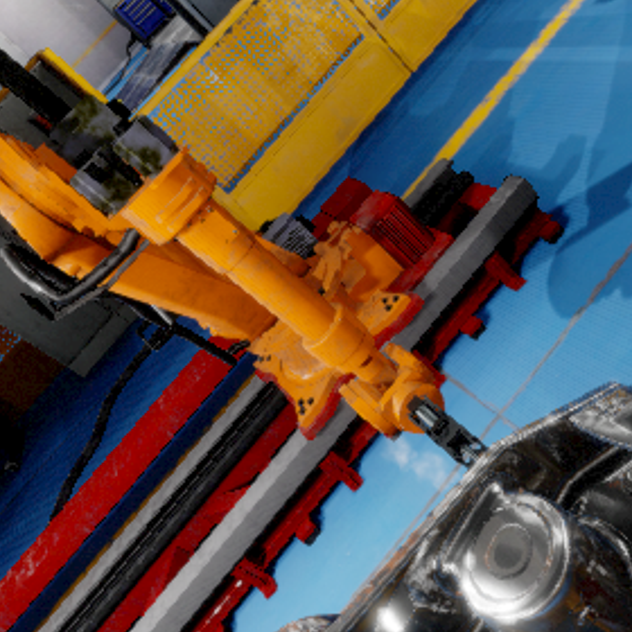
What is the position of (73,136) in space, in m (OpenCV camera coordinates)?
(-0.70, -0.54, 2.15)

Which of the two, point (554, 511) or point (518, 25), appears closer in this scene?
point (554, 511)

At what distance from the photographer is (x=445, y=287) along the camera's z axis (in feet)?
11.6

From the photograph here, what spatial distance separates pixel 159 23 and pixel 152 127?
1957 centimetres

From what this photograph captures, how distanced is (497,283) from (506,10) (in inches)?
126

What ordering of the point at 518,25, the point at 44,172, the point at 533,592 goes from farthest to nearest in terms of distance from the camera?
the point at 518,25 → the point at 44,172 → the point at 533,592

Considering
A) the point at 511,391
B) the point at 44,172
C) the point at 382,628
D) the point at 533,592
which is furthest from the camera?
the point at 511,391

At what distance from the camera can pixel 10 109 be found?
6.40 m

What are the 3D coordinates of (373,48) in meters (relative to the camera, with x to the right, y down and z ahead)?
(0.52, -2.35, 6.10)

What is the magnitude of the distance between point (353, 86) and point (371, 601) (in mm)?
5263

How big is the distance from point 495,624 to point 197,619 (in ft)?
8.39

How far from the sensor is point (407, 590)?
1608mm

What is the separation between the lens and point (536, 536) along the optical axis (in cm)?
154

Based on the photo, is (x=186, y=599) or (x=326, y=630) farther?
(x=186, y=599)

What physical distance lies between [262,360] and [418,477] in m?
1.13

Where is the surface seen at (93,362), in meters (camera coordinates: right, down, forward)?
(-2.17, 0.42, 7.44)

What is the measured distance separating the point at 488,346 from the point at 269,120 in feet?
10.7

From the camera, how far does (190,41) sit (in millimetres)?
15102

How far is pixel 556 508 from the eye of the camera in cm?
155

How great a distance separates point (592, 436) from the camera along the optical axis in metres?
1.79

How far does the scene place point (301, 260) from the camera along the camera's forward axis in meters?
3.14

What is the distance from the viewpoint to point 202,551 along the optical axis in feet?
11.8

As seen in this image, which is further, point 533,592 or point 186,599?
point 186,599
